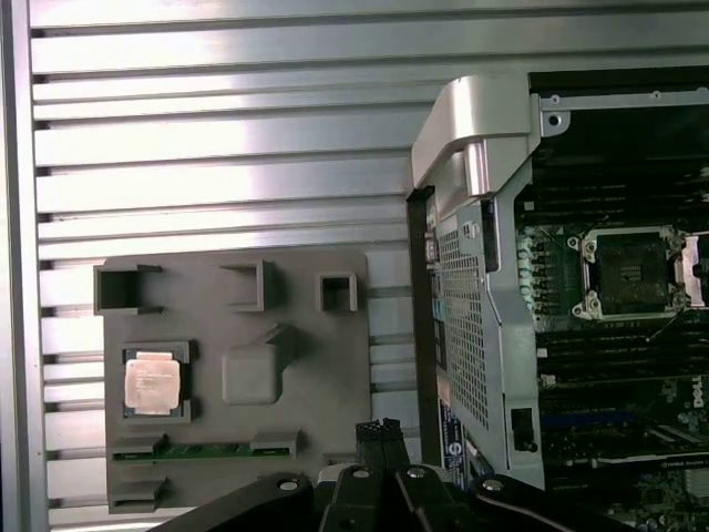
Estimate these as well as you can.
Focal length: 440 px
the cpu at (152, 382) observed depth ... 34.6 cm
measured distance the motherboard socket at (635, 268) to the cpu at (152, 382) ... 40.0 cm
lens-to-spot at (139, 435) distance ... 35.9 cm
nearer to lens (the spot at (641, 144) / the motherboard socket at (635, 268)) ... The spot at (641, 144)
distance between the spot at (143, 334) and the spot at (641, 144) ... 40.5 cm
